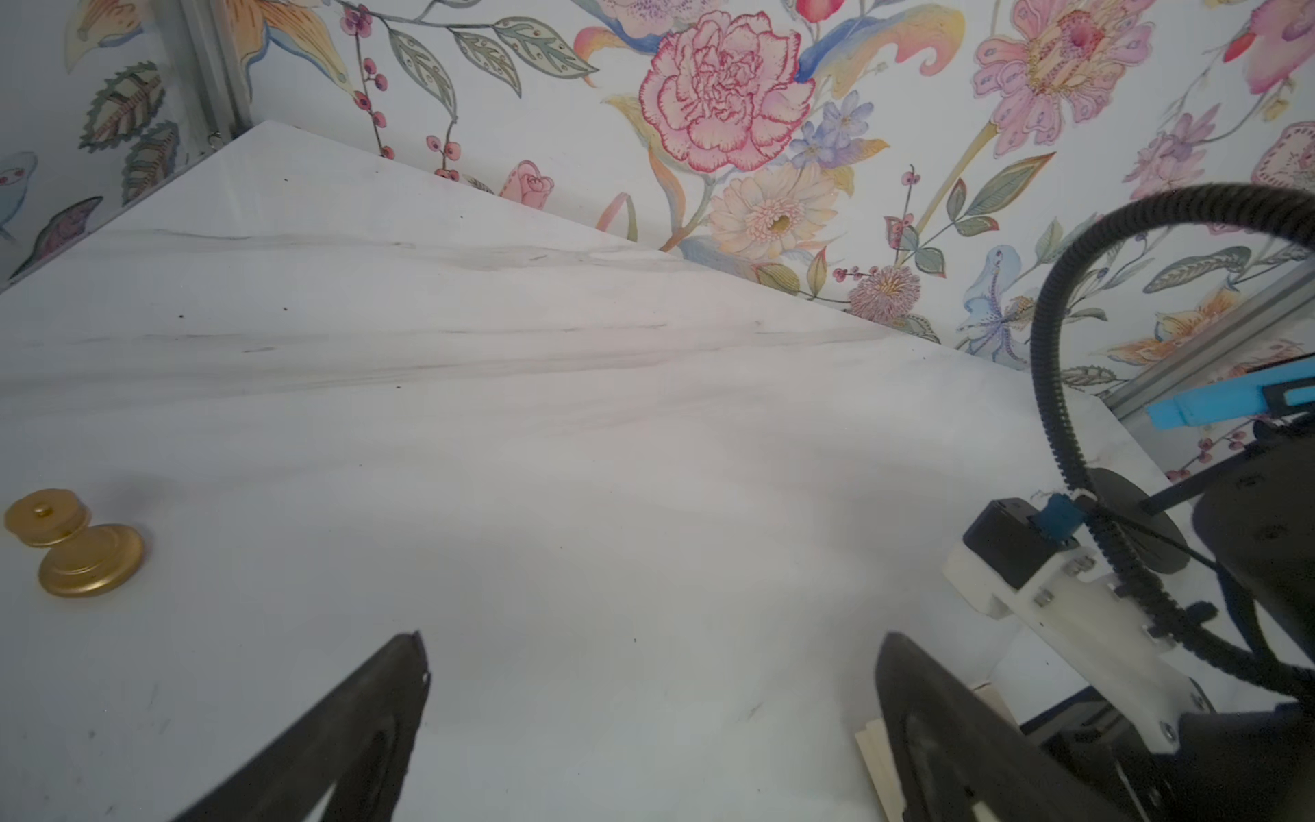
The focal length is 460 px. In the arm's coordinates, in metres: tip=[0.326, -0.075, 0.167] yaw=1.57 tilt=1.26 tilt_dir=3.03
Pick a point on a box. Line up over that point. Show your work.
Box: pixel (871, 755)
Where the gripper would land: (531, 774)
Error right in the picture ≈ 0.183 m
Error up in the picture ≈ 0.015 m
Picture right, in the arm's axes = (cos(yaw), sin(yaw)) = (cos(1.57), sin(1.57)) = (0.001, 1.000)
Picture up, in the arm's axes = (-sin(yaw), cos(yaw)) = (-1.000, 0.001)
Move = error right × picture right + error up × picture up = 0.183 × (0.001, 1.000) + 0.015 × (-1.000, 0.001) = (-0.015, 0.183) m
Target = tip + move = (0.326, -0.075) + (-0.015, 0.183) = (0.311, 0.108) m
Length of the move = √((-0.015)² + 0.183²) = 0.184 m
Already lined up (within 0.02 m)? 0.184 ≥ 0.02, so no
